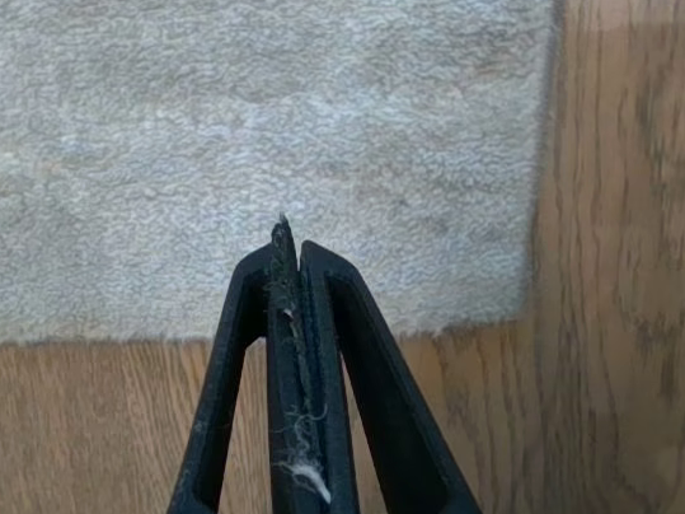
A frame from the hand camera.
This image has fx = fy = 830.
point (26, 297) camera range: 44.7 centimetres
range to point (202, 328): 45.4 centimetres
point (73, 74) compared to point (48, 405), nearer: point (73, 74)
point (229, 229) z distance from camera: 44.0 centimetres
point (229, 229) → point (488, 227) length: 13.6 centimetres
point (130, 41) depth estimate: 40.8 centimetres
camera depth of point (488, 227): 45.1 centimetres
